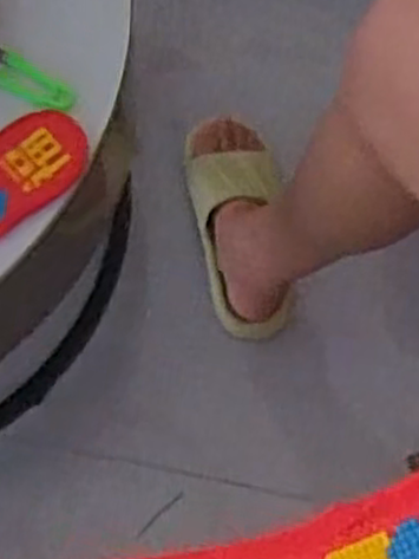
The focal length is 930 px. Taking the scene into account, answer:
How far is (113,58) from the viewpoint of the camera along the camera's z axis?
0.620 m

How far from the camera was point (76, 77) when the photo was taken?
2.044 ft

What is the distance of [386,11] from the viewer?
1.805ft

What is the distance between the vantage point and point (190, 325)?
1.028 meters

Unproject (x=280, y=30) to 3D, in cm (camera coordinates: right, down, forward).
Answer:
(9.5, -33.4, 123.0)

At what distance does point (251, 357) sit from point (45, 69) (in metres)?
0.505

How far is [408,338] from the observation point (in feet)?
3.629

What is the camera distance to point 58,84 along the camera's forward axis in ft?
2.045

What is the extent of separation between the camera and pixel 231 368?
3.352ft

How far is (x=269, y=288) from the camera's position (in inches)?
33.33

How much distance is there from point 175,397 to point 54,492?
16.0 centimetres

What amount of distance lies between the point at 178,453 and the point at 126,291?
0.203 metres

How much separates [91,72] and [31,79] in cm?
4.3

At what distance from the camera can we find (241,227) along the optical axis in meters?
0.841

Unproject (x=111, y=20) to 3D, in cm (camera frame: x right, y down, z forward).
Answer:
(-6.9, -18.1, 63.8)

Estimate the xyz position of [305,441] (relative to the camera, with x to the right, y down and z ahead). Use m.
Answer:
(0.100, 0.168, 0.981)
